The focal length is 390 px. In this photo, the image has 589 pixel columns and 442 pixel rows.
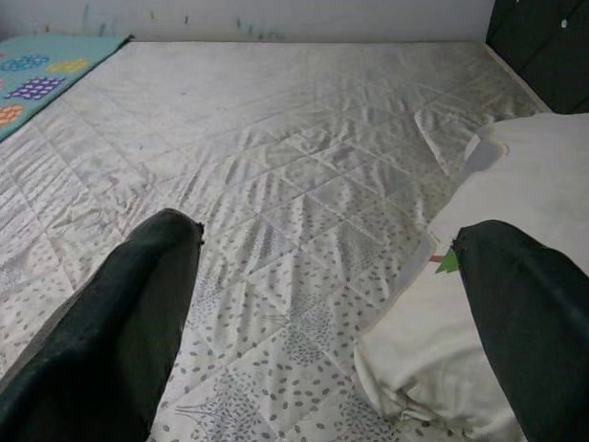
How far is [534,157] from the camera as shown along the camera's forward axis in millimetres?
479

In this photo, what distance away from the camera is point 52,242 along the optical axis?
0.61m

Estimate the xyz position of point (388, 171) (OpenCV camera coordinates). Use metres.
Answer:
(0.175, -0.092, 0.729)

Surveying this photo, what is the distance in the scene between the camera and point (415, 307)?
388mm

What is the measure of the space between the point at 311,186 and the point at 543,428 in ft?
2.08

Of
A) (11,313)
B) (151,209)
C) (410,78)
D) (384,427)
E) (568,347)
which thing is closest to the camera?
(568,347)

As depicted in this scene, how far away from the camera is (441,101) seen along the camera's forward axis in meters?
0.94

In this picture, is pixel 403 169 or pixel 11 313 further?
pixel 403 169

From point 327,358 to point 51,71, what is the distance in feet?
3.85

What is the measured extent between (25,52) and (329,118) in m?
1.05

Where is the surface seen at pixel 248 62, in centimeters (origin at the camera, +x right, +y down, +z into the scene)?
(-14.1, -47.5, 116.7)

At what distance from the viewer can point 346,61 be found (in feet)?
3.77

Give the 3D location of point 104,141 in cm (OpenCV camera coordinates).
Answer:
(-41.0, -17.2, 84.2)

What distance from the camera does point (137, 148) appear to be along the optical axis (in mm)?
813

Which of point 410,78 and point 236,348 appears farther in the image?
point 410,78

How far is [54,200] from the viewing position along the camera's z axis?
69.3 centimetres

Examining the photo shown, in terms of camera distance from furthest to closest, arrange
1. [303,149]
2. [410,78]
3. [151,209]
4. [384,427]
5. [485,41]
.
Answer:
[485,41]
[410,78]
[303,149]
[151,209]
[384,427]

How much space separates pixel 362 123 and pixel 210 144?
0.34m

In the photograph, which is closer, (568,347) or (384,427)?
(568,347)

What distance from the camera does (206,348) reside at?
46.4 centimetres

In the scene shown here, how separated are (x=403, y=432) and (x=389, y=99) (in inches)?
30.32

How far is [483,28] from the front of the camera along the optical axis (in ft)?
4.02

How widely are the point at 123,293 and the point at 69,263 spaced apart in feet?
1.96
